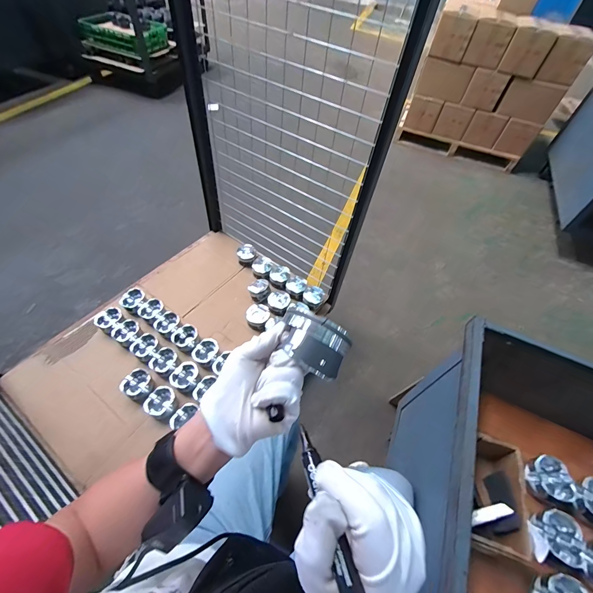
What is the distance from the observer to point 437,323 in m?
1.41

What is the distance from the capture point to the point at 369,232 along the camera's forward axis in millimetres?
1821

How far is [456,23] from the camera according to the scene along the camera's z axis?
1871 mm

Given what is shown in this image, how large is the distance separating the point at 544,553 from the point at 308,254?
1.29m

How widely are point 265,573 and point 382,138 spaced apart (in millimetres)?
822

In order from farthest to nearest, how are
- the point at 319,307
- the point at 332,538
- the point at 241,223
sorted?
1. the point at 241,223
2. the point at 319,307
3. the point at 332,538

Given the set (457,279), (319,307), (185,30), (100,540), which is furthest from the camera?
(457,279)

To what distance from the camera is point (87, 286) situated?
1460 millimetres

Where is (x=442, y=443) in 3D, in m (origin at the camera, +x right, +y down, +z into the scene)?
(0.277, 0.278, 0.572)

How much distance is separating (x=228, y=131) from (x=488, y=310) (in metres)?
1.44

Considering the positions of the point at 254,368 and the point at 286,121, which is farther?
the point at 286,121

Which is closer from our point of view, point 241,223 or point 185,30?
point 185,30

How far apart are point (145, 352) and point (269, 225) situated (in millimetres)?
770

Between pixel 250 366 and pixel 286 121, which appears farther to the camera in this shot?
pixel 286 121

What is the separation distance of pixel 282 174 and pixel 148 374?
31.81 inches

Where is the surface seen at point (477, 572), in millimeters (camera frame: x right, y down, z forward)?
(337, 513, 561)

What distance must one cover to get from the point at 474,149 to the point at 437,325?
1699 mm

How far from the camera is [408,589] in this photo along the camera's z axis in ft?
0.59

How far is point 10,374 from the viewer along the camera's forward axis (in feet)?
3.18

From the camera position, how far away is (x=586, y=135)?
1.71 m

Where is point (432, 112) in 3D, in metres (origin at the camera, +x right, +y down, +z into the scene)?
(1.021, -1.380, 2.268)

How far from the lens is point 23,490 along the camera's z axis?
2.027ft

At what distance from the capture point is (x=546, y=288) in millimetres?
1591
